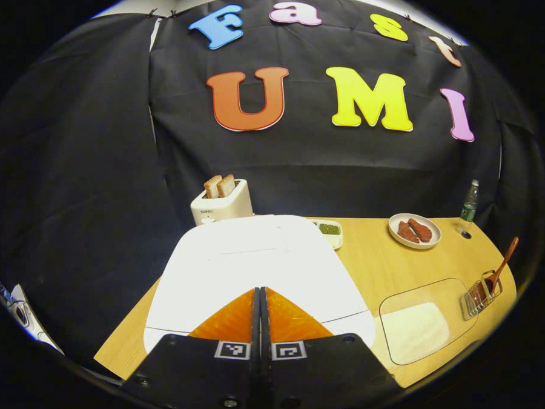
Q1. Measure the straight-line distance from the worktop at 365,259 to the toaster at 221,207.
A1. 0.388 m

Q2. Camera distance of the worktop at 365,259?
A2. 0.431 m

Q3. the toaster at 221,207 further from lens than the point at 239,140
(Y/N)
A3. N

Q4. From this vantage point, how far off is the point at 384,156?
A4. 0.616 m

